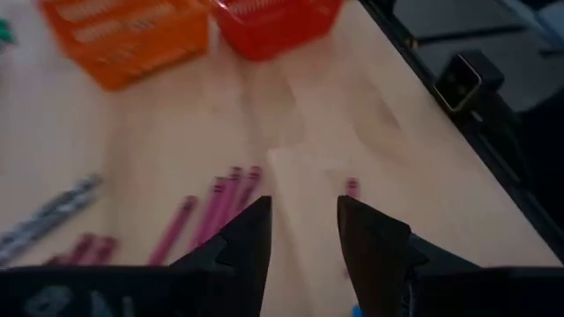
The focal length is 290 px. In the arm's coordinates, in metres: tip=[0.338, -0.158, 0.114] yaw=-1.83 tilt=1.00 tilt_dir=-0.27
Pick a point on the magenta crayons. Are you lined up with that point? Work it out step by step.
Magenta crayons: pixel (227, 191)
Spot straight below the gripper: (293, 287)
Gap right in the picture ≈ -0.054 m
Gap up in the picture ≈ 0.072 m
Picture right, in the arm's axes = (cos(yaw), sin(yaw)) = (cos(-1.83), sin(-1.83)) = (-0.256, -0.967)
Picture up, in the arm's axes = (-sin(yaw), cos(yaw)) = (0.967, -0.256)
Move = gap right * picture right + gap up * picture up = -0.054 * (-0.256, -0.967) + 0.072 * (0.967, -0.256) = (0.083, 0.034) m
New position = tip + move = (0.338, -0.158) + (0.083, 0.034) = (0.421, -0.124) m
Length of the move = sqrt(0.083^2 + 0.034^2) = 0.090 m
Lined up (within 0.02 m)? 0.090 >= 0.02, so no
